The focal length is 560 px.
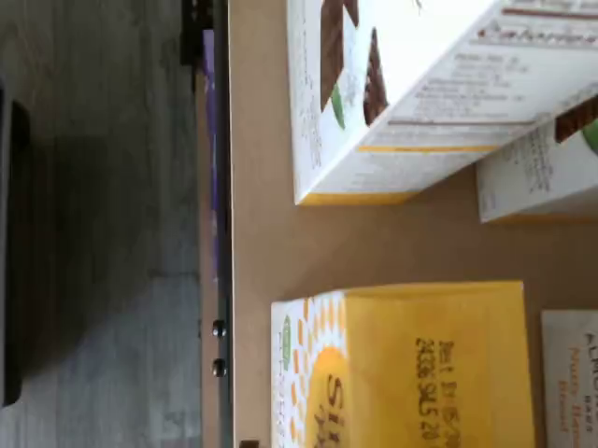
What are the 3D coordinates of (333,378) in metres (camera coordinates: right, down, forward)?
(0.006, 0.034, 0.135)

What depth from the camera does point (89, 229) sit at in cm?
94.2

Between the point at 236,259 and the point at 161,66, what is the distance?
2.780 ft

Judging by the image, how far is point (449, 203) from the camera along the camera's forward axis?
0.912 ft

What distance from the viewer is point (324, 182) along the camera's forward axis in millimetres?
217

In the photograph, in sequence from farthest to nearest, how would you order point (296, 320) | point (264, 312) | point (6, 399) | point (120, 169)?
1. point (120, 169)
2. point (6, 399)
3. point (264, 312)
4. point (296, 320)

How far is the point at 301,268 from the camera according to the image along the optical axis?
0.260 m

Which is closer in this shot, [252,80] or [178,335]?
[252,80]

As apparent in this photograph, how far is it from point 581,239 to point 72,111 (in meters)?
0.891

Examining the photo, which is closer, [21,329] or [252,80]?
[252,80]

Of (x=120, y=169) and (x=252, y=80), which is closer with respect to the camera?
(x=252, y=80)

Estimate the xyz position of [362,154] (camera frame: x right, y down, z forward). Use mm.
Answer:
(18, -25, 179)

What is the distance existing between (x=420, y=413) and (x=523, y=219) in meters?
0.171

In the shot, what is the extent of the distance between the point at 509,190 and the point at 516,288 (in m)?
0.130

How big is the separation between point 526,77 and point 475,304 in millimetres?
52

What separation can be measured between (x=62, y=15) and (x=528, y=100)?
1034mm

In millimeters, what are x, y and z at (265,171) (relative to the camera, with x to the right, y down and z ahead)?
(-19, -30, 264)

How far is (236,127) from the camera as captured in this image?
264mm

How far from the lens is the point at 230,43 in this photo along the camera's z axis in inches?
10.59

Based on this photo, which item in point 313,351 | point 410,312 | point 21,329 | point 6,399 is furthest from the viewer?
point 21,329

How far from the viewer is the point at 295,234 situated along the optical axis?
26.2cm

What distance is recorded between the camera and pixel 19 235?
0.919 meters

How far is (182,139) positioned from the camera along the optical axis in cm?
99.8
